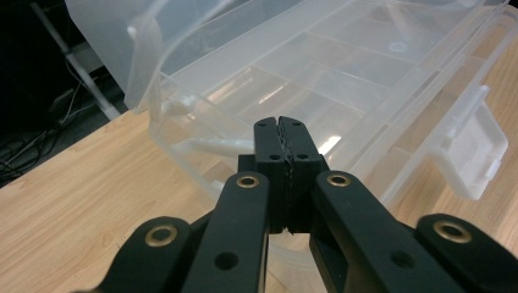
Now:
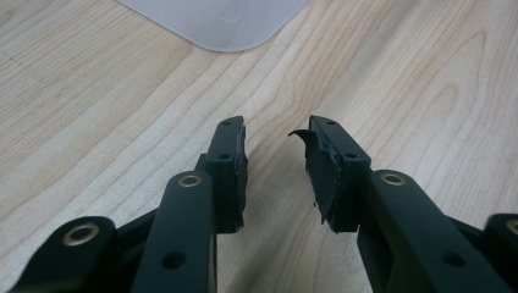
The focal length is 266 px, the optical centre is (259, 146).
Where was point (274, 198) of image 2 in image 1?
out of view
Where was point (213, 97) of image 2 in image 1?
out of view
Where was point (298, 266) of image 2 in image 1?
out of view
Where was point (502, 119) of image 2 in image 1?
out of view
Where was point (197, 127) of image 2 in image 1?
out of view
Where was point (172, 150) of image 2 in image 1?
out of view
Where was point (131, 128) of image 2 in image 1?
out of view
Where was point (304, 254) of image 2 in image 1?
out of view
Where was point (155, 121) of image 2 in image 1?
out of view
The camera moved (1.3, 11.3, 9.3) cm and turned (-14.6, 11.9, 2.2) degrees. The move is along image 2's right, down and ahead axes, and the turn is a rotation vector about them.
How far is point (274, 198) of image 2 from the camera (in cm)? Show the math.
Same point in image 1: out of view, so can't triangulate
Estimated depth ≈ 10.7 cm
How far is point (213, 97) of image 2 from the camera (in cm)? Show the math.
Same point in image 1: out of view, so can't triangulate
Estimated depth ≈ 12.9 cm
